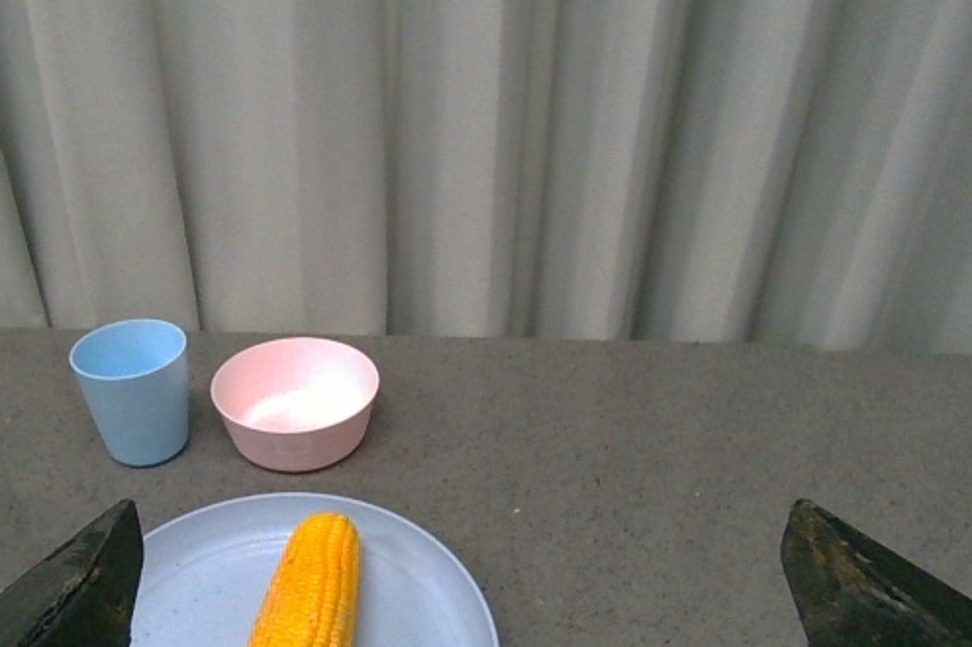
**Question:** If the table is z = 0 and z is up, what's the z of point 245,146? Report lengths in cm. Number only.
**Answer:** 17.6

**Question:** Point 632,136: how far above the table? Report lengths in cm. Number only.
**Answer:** 18.4

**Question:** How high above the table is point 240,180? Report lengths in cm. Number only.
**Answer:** 14.6

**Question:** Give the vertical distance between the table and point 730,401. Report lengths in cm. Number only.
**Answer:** 0.0

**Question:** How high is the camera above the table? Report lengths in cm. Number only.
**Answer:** 34.9

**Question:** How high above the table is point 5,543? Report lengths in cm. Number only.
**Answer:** 0.0

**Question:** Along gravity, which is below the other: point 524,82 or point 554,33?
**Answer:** point 524,82

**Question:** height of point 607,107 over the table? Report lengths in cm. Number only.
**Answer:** 20.4

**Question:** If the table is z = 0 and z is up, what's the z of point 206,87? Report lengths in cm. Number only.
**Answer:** 22.1

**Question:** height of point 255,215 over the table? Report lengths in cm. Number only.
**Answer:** 11.7

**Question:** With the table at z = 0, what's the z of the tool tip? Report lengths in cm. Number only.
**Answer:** 28.0

